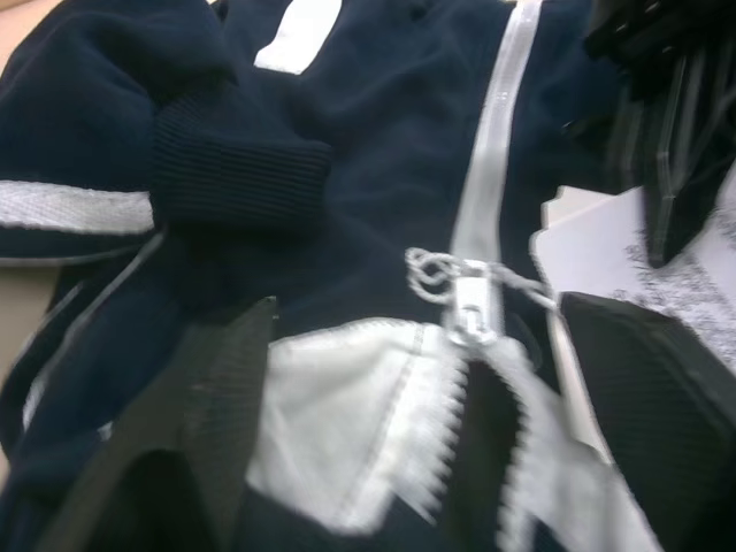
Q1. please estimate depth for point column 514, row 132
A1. 19.3 cm

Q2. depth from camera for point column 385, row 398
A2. 9.9 cm

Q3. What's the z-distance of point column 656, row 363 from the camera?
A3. 6.8 cm

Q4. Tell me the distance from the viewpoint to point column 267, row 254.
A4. 12.9 cm

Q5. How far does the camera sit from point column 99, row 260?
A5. 12.3 cm

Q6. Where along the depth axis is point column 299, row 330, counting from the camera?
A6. 11.5 cm

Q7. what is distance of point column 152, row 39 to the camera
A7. 13.3 cm

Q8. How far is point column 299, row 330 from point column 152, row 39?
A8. 9.8 cm

